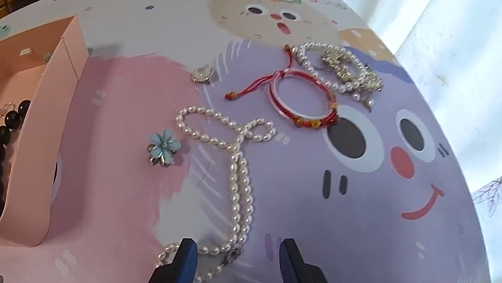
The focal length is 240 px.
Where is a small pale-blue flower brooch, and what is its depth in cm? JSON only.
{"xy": [163, 149], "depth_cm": 14.4}
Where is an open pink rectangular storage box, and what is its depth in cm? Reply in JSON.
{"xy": [52, 150], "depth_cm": 12.9}
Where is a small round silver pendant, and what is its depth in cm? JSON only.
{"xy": [201, 74], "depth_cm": 18.3}
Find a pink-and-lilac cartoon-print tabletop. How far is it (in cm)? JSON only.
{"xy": [385, 246], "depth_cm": 15.6}
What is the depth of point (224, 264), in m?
0.134
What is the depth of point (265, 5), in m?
0.260
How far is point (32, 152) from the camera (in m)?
0.103
